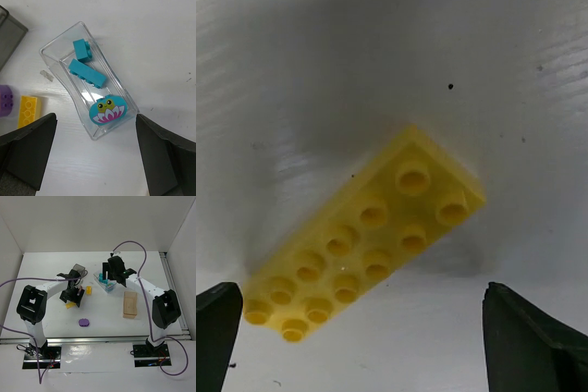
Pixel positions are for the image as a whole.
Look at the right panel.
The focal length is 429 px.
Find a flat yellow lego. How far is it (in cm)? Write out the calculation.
Position in the image: (365, 248)
Edge pixels: (322, 207), (387, 277)
Apparent span = sqrt((387 - 322)**2 + (277 - 207)**2) = 96 px
True span ~ 3.2 cm
Depth = focal length * true span / apparent span = 429 * 3.2 / 96 = 14.3 cm
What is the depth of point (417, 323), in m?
0.179
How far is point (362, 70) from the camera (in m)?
0.109
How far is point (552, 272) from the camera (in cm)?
15.7
